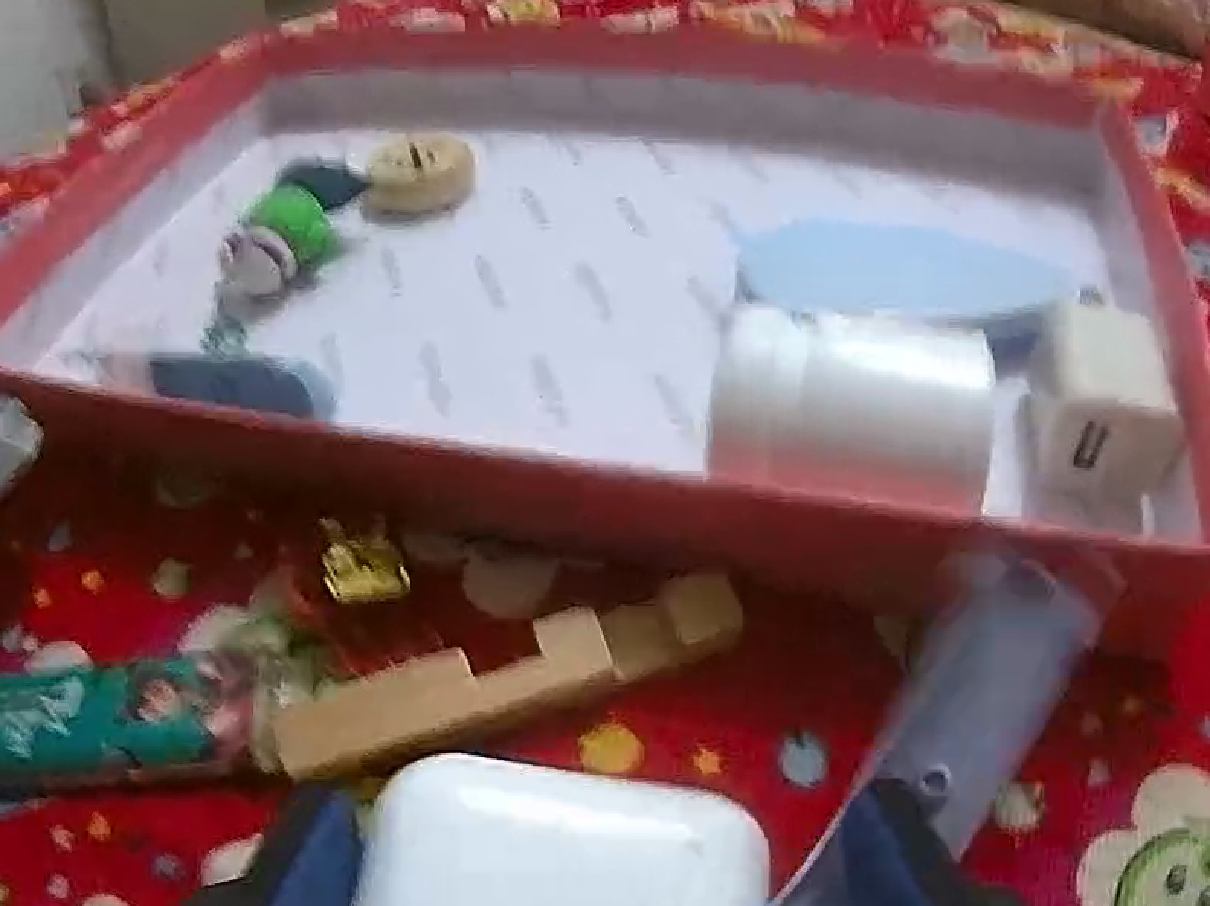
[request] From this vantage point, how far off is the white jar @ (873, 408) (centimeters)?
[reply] 13.4 cm.
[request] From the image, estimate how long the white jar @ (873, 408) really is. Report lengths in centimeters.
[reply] 4.3 cm.
